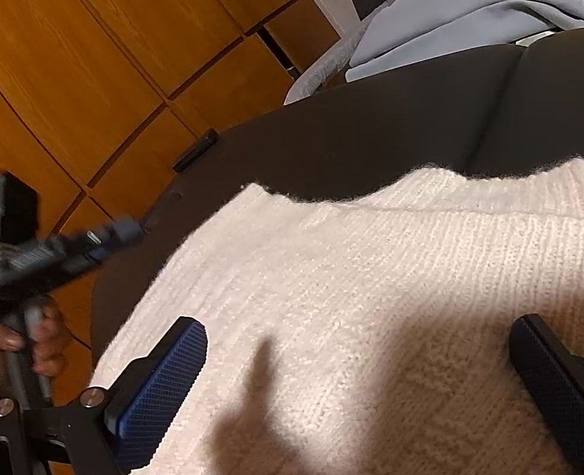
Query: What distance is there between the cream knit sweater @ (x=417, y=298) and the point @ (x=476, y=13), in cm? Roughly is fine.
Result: 59 cm
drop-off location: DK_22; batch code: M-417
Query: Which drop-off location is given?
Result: DK_22
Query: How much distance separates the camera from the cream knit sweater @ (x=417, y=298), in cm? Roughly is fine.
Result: 13 cm
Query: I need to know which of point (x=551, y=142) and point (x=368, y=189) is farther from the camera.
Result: Point (x=368, y=189)
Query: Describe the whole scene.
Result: A cream knitted item lies across a dark surface, with gripper fingers reaching in from the lower edges. A blurry hand and a dark device are at the left. Orange-brown wooden panels and some grey fabric are in the background.
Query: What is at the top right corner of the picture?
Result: It is a piece of soft grey fabric.
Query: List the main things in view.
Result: Knitted fabric, gripper fingers, hand, dark device, grey cloth, wooden panels
